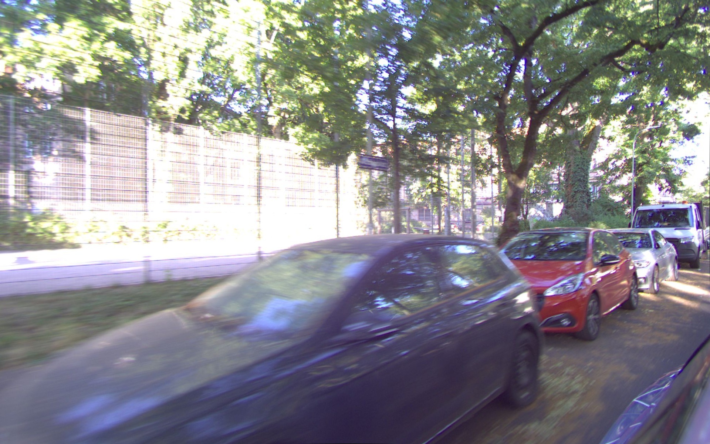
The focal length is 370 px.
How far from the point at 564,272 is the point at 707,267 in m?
11.6

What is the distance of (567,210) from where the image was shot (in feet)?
76.2

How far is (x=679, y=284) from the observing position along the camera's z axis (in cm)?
877

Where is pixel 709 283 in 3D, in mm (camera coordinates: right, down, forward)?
(8671, 1530, 8871)

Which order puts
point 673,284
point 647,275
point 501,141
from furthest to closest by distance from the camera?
1. point 501,141
2. point 673,284
3. point 647,275

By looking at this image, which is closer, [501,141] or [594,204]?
[501,141]

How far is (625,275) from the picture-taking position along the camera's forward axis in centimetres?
594

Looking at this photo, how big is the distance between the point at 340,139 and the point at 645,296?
289 inches

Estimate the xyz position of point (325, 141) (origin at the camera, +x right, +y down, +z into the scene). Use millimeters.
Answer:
(-667, -1960, 9813)

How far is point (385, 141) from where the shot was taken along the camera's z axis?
8735mm

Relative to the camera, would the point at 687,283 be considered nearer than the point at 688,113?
Yes

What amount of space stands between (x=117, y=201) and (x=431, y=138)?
64.0 ft

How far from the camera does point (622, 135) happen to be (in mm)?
31592

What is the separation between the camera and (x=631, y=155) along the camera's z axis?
28.3 metres

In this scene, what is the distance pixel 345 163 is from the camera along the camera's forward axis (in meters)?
8.92

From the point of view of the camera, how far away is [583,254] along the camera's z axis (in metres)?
5.26

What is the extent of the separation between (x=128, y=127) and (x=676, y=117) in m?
37.0

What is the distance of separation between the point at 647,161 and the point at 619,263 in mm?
30876

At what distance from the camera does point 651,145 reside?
1145 inches

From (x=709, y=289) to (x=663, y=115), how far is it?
90.9 feet

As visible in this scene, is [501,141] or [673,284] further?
[501,141]

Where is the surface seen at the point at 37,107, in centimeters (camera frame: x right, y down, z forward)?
(-558, -188, 655)

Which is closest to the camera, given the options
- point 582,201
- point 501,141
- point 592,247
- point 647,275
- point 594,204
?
point 592,247
